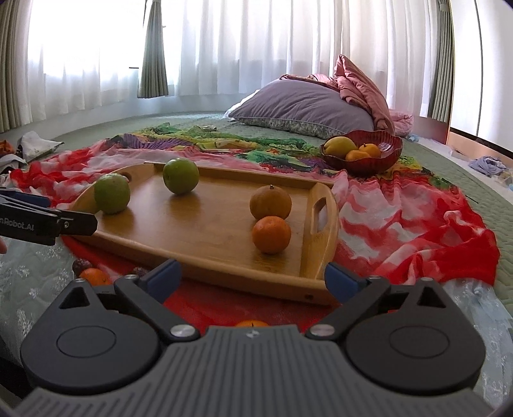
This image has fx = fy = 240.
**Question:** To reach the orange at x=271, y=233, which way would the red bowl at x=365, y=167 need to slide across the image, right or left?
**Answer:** left

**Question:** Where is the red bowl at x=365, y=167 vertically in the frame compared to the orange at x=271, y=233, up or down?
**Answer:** up

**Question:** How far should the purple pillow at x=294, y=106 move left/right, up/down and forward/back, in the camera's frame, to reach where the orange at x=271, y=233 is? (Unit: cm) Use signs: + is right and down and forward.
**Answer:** (-15.8, 44.9, -72.1)

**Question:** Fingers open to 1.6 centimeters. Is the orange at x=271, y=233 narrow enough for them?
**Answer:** no

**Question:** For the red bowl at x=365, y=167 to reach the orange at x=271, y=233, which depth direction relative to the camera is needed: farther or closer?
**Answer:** closer

